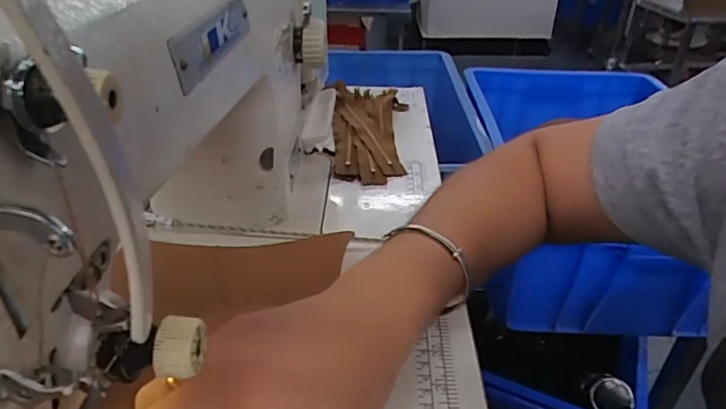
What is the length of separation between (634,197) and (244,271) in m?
0.281

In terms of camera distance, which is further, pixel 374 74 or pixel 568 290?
pixel 374 74

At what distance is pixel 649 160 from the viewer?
302 millimetres

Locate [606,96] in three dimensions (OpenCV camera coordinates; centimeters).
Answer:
(45.7, -20.2, 96.4)

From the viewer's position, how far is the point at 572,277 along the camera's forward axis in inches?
25.27

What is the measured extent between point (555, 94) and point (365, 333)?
2.794 feet

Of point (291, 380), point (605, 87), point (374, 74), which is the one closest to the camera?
point (291, 380)

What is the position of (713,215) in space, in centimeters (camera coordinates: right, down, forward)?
(19.7, 0.6, 28.8)

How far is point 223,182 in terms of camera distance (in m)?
0.401

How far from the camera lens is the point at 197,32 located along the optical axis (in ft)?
0.770

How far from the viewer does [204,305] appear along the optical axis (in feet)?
1.308

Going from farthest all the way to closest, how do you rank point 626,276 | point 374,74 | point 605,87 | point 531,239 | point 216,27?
point 374,74
point 605,87
point 626,276
point 531,239
point 216,27

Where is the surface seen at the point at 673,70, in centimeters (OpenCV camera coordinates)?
(133.2, -57.3, 220.2)

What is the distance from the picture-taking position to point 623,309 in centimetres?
65.4

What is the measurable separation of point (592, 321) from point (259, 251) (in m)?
0.473

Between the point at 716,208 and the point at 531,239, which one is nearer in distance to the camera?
the point at 716,208

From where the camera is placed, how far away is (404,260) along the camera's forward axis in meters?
0.292

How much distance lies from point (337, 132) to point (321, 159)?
65 millimetres

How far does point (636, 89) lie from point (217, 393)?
991mm

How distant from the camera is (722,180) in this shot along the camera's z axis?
273 millimetres

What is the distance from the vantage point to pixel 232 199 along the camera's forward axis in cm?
40.9

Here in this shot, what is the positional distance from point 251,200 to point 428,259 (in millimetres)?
179

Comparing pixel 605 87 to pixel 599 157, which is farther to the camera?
pixel 605 87
